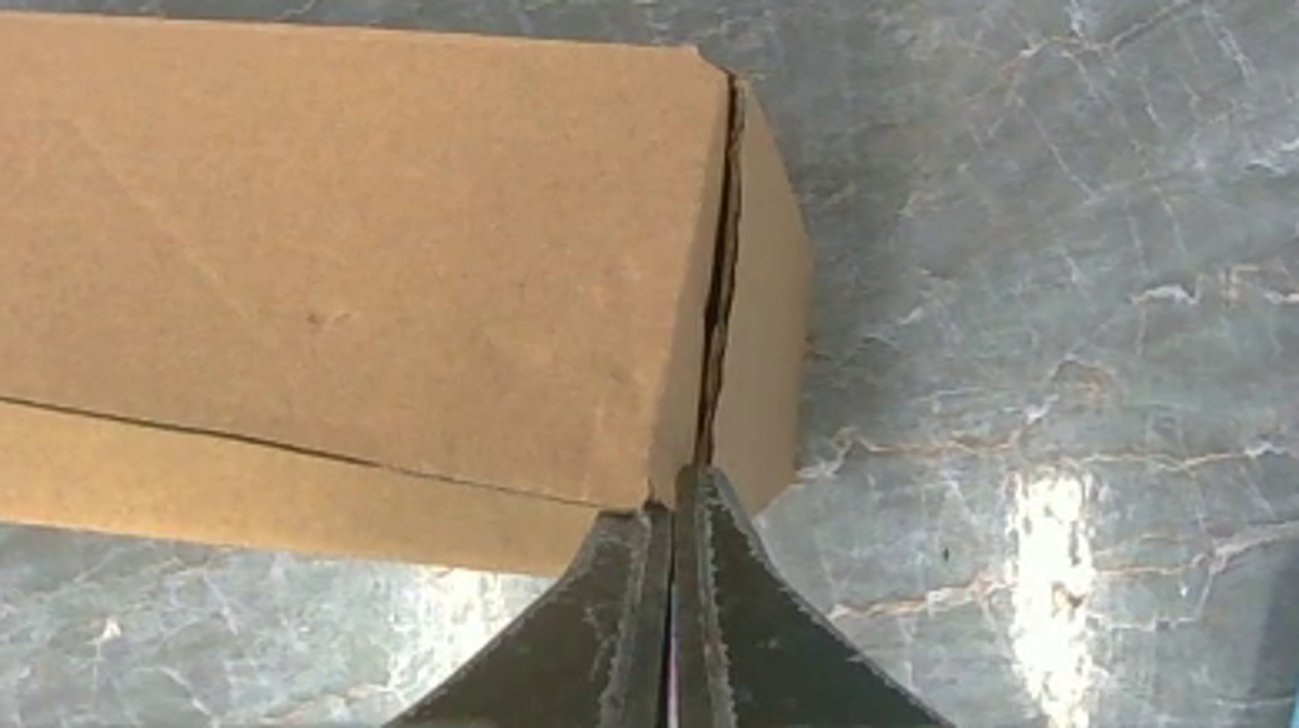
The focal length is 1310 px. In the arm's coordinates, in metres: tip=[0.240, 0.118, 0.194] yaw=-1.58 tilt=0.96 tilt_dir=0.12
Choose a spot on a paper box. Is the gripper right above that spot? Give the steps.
Paper box: pixel (165, 262)
Going straight down, the gripper lands at: (821, 457)
Offset right in the picture ~ -0.066 m
Offset up in the picture ~ 0.029 m
Picture right, in the arm's axes = (cos(yaw), sin(yaw)) = (cos(-1.58), sin(-1.58)) = (-0.009, -1.000)
Picture up, in the arm's axes = (-sin(yaw), cos(yaw)) = (1.000, -0.009)
Move = offset right * picture right + offset up * picture up = -0.066 * (-0.009, -1.000) + 0.029 * (1.000, -0.009) = (0.030, 0.066) m
Target = tip + move = (0.240, 0.118) + (0.030, 0.066) = (0.270, 0.184) m
Length of the move = sqrt(0.030**2 + 0.066**2) = 0.072 m
Lined up (within 0.02 m)? 0.072 >= 0.02, so no
